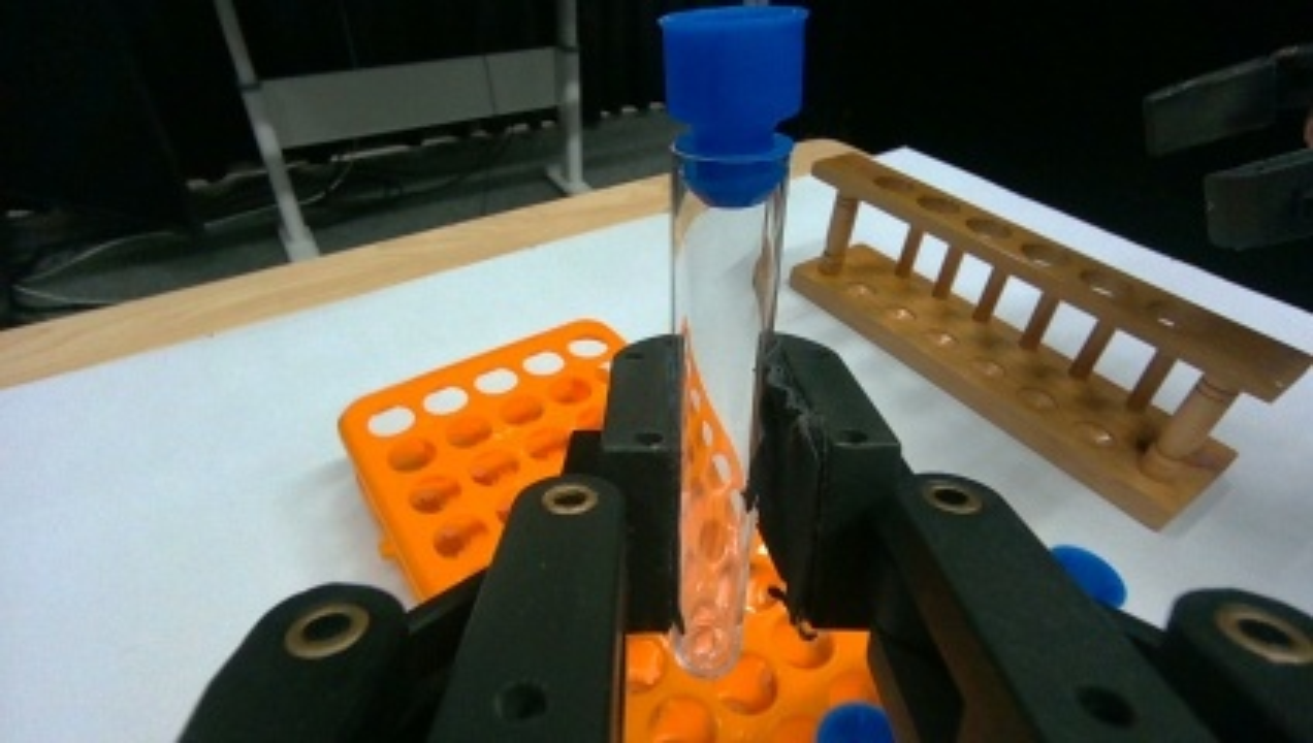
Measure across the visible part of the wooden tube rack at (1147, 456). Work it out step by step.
Physical size ~ 21.6 cm
Opposite edges: (819, 256), (1209, 431)
Apparent size = sqrt((1209 - 819)**2 + (431 - 256)**2) = 427 px
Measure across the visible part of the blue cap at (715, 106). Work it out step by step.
Physical size ~ 1.3 cm
Opposite edges: (667, 106), (800, 106)
Apparent size = 800 - 667 = 133 px
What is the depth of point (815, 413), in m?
0.081
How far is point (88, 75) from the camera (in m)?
1.293
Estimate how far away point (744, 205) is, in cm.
6.8
